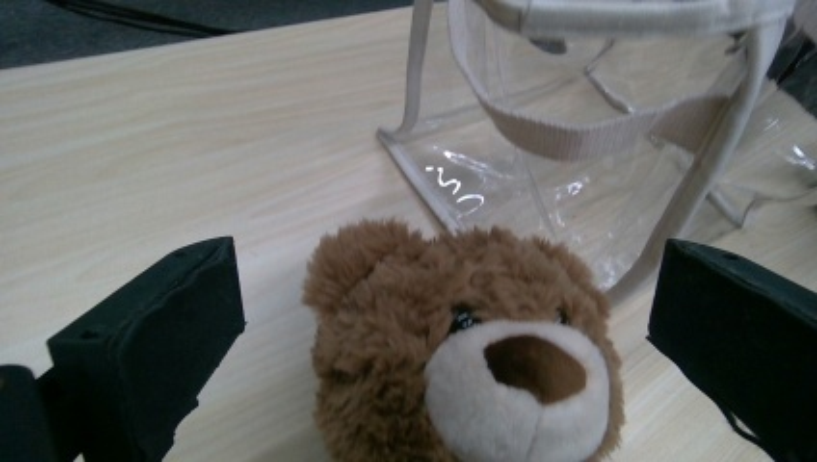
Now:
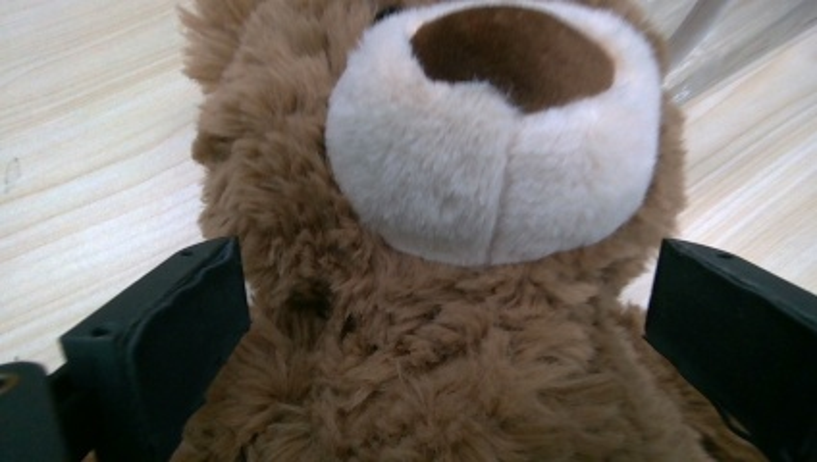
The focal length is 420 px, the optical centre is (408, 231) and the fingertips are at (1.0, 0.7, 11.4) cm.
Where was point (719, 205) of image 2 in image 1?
[643, 391]
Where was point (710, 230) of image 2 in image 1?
[639, 412]
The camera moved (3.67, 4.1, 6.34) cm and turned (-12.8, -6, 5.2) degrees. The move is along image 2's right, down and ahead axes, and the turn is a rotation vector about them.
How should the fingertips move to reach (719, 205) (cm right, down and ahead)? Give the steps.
In image 1: (643, 391)
Lens distortion: small
With the camera's turn undone = (643, 391) rotated by (12.8, 6, -5.2) degrees = (700, 274)
Shift in y = 274 − 205 = 69 px
Pixels from centre = 274 − 231 = 43 px
Depth = (focal length × move down − pixels from centre × move ahead) / shift = (420 × 4.1 − 43 × 6.34) / 69 = (1722 − 272.62) / 69 = 1449.38 / 69 = 21.0 cm
Right of the camera ≈ 15.8 cm
Down from the camera ≈ -1.3 cm
Offset = (right, down, depth) − fingertips = (15.8, -1.3, 21.0) − (1.0, 0.7, 11.4) = (14.8, -2.0, 9.6) cm
Between the fingers? no
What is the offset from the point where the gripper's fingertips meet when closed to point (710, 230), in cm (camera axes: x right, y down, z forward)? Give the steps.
In image 1: (639, 412)
Lens distortion: small
With the camera's turn undone = (639, 412) rotated by (12.8, 6, -5.2) degrees = (694, 294)
Shift in y = 294 − 230 = 64 px
Pixels from centre = 294 − 231 = 63 px
Depth = (focal length × move down − pixels from centre × move ahead) / shift = (420 × 4.1 − 63 × 6.34) / 64 = (1722 − 399.42) / 64 = 1322.58 / 64 = 20.7 cm
Right of the camera ≈ 15.1 cm
Down from the camera ≈ -0.1 cm
Offset = (right, down, depth) − fingertips = (15.1, -0.1, 20.7) − (1.0, 0.7, 11.4) = (14.1, -0.8, 9.3) cm
Between the fingers? no
